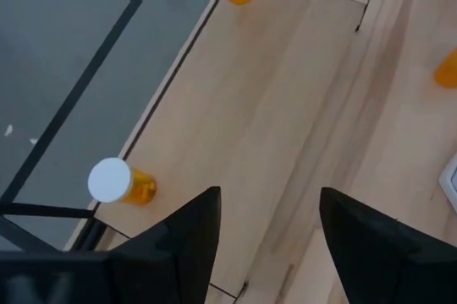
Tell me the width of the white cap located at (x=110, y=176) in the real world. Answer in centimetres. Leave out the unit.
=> 4.4
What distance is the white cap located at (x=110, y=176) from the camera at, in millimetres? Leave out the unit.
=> 267
